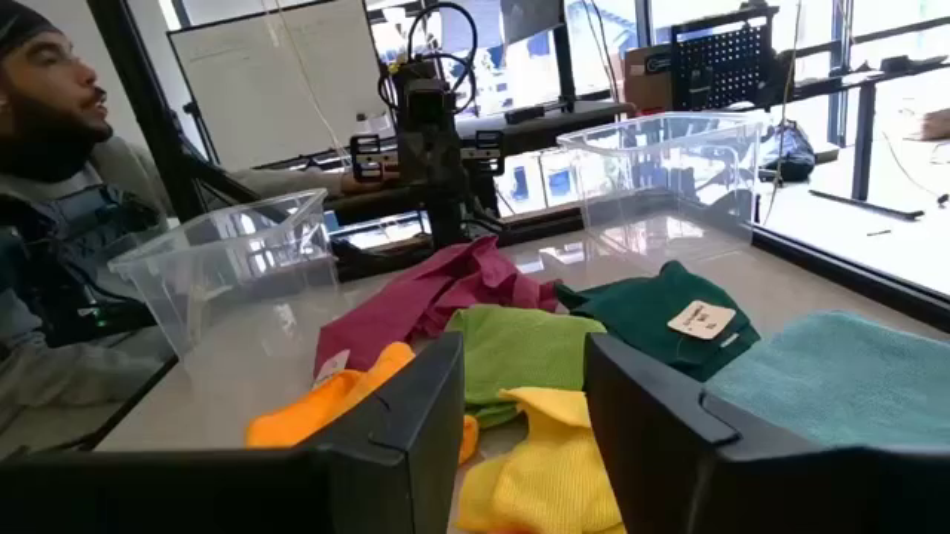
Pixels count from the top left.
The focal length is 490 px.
camera to the cloth at (634,304) distance pls
About 394 millimeters
Current distance from fingertips to the magenta towel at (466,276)?
About 445 millimeters
Horizontally speaking, is the cloth at (634,304) right of the tool tip? (Y/N)
Y
